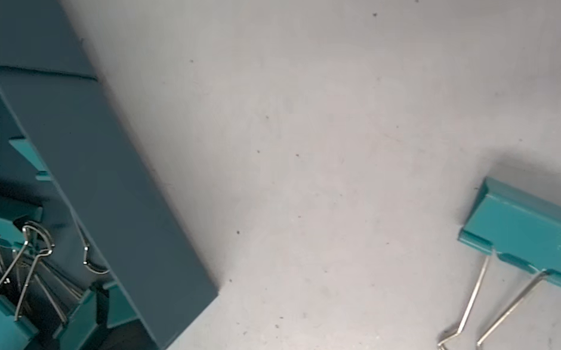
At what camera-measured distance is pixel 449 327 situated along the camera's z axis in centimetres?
18.0

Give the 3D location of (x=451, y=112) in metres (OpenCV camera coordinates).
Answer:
(0.072, -0.023, 0.172)

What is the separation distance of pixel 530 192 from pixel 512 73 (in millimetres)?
46

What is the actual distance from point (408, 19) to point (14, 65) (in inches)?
6.34

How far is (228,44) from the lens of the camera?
0.201 meters

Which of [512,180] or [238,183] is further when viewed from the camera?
[238,183]

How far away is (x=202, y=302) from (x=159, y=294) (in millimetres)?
29

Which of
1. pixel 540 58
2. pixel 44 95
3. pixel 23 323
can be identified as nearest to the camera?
pixel 540 58

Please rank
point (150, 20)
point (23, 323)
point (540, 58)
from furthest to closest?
point (23, 323)
point (150, 20)
point (540, 58)

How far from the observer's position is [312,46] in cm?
18.8

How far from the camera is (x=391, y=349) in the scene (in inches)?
7.49

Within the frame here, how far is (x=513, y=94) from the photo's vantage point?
16.4cm

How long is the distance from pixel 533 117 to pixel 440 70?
0.041 metres

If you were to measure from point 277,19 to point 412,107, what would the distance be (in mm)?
70

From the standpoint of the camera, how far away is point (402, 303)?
0.611 feet

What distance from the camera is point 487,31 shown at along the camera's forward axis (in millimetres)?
166

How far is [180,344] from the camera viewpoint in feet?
0.767

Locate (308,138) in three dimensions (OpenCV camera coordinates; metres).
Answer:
(0.014, -0.014, 0.193)

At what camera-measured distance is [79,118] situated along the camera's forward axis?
193mm

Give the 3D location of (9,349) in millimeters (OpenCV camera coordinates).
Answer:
(-175, 106, 252)

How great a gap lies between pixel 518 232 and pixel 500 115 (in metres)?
0.045

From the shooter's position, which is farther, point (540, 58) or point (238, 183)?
point (238, 183)

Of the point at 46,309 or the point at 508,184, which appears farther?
the point at 46,309
